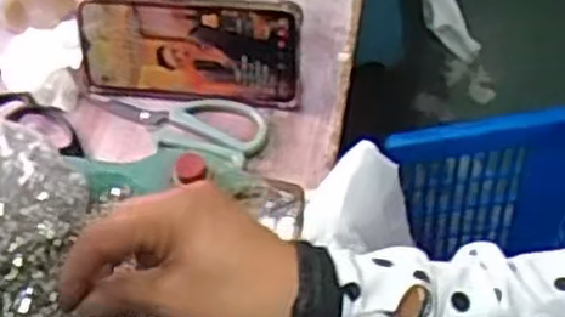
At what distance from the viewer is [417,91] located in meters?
1.706

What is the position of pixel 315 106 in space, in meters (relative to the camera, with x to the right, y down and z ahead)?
(0.024, -0.039, 0.642)

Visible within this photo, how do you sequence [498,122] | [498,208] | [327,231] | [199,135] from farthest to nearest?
[498,208] → [498,122] → [199,135] → [327,231]

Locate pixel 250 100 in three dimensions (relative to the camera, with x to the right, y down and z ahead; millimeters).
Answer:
(-24, -44, 645)

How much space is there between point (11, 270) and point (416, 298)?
0.733 feet

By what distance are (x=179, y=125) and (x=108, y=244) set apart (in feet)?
0.844

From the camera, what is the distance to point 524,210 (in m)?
1.199

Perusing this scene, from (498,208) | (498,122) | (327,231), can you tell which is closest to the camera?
(327,231)

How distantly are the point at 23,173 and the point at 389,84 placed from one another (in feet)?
4.189

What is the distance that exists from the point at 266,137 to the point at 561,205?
653 millimetres

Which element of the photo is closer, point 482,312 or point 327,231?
point 482,312

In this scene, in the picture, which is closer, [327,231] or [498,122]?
[327,231]

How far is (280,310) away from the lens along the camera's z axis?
37.6 centimetres

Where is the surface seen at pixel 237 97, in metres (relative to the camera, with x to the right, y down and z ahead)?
(-0.034, -0.046, 0.646)

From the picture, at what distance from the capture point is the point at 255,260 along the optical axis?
379mm

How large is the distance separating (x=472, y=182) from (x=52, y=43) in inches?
25.12

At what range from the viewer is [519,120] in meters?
1.064

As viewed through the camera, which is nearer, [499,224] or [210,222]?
[210,222]

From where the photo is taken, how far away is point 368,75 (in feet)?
5.566

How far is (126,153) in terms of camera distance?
63.4 cm

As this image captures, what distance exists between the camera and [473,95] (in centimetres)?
169.5

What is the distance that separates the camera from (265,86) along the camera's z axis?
2.106ft

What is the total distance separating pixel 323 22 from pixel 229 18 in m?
0.114
